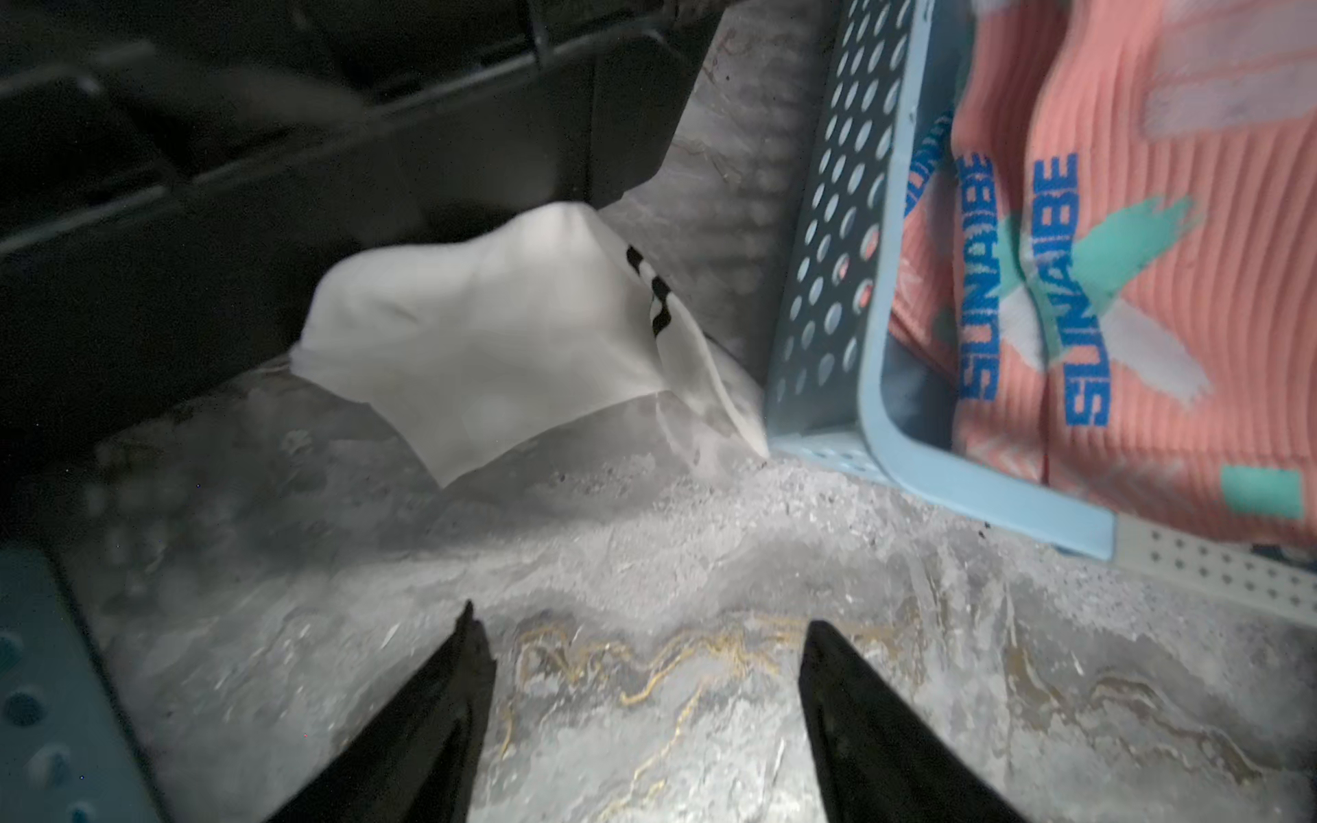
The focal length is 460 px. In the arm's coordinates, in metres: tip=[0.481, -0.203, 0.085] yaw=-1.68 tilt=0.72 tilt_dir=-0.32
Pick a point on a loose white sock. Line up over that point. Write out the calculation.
Loose white sock: at (499, 334)
Where the gripper would land: (613, 591)
Error right in the image ≈ -0.043 m
Error up in the image ≈ 0.085 m
Image right, in the arm's axes = (cos(yaw), sin(yaw)) = (cos(-1.68), sin(-1.68)) = (-0.109, -0.994)
Image up, in the arm's axes = (-sin(yaw), cos(yaw)) = (0.994, -0.109)
Move = error right × image right + error up × image up = -0.043 × (-0.109, -0.994) + 0.085 × (0.994, -0.109) = (0.089, 0.033) m
Target = tip + move = (0.481, -0.203) + (0.089, 0.033) = (0.570, -0.170) m
Distance to move = √(0.089² + 0.033²) = 0.095 m
Lined up already (within 0.02 m)? 0.095 ≥ 0.02, so no
